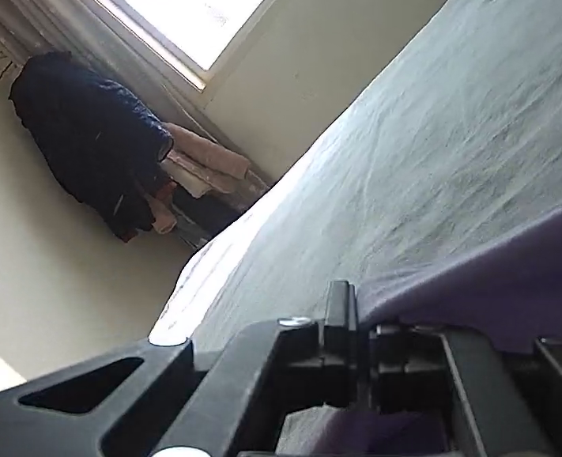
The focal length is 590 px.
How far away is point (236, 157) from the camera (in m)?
2.75

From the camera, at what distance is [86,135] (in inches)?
101.66

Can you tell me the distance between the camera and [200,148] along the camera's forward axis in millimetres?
2748

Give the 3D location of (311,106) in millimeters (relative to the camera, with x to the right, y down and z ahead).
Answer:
(140, -566, 2695)

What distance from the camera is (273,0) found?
2.55 metres

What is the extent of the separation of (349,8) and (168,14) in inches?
37.20

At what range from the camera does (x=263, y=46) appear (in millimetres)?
2650

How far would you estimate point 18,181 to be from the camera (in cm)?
259.3

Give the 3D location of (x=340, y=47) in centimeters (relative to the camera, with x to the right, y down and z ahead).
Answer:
(25.9, -81.3, 254.6)

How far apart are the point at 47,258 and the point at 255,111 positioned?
1.20 meters

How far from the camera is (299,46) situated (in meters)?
2.60

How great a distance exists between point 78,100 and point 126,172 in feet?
1.36

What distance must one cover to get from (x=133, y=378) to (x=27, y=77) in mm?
2990

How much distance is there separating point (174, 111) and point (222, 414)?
2863mm

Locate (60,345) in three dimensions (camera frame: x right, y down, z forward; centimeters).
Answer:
(-89.0, 48.2, 222.6)

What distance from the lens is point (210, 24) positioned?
277.2 centimetres

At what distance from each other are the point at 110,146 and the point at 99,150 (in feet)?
0.20

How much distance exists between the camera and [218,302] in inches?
45.13
